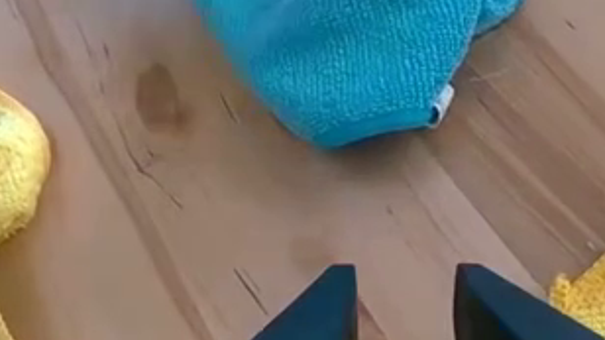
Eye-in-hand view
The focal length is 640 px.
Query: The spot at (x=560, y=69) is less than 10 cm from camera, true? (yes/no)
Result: No.
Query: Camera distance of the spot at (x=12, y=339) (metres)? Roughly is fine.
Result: It's 0.22 m away.
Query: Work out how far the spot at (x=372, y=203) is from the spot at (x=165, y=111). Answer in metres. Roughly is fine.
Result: That's roughly 0.09 m.
